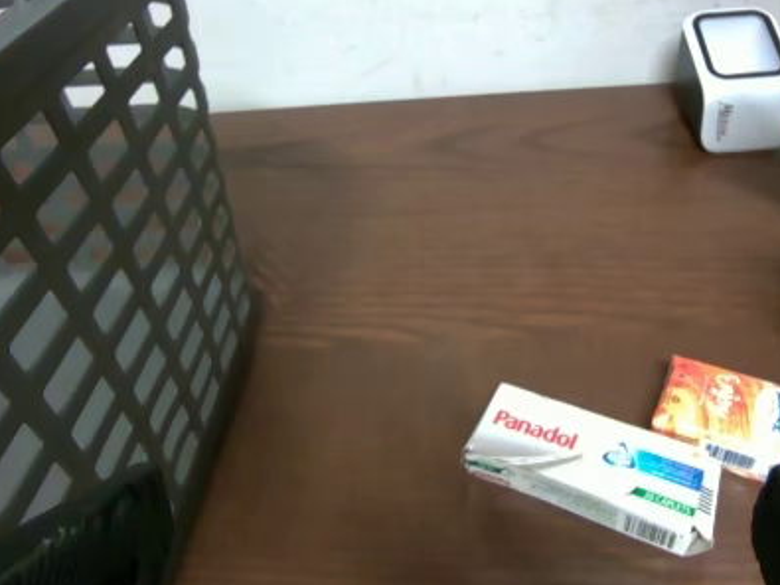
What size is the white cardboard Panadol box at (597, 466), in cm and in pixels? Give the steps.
Real size ~ 12.5 cm
Edges: (481, 421), (713, 512)
Size in the image = sqrt((713 - 481)**2 + (512 - 421)**2) = 249 px
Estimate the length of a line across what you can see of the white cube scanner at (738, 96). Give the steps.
Real size ~ 12.9 cm
Edges: (738, 10), (738, 151)
Size in the image = 151 - 10 = 141 px
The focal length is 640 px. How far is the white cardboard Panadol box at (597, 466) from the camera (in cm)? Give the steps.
Distance = focal length * real size / size in the image = 640 * 12.5 / 249 = 32.1 cm
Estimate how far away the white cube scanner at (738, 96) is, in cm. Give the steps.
Distance = focal length * real size / size in the image = 640 * 12.9 / 141 = 58.6 cm
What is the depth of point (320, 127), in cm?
64.5
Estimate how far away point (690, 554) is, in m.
0.322
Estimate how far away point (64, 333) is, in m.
0.215
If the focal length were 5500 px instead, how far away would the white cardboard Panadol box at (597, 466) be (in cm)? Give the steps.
Distance = focal length * real size / size in the image = 5500 * 12.5 / 249 = 276.1 cm
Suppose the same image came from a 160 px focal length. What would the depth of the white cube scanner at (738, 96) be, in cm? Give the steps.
Distance = focal length * real size / size in the image = 160 * 12.9 / 141 = 14.6 cm
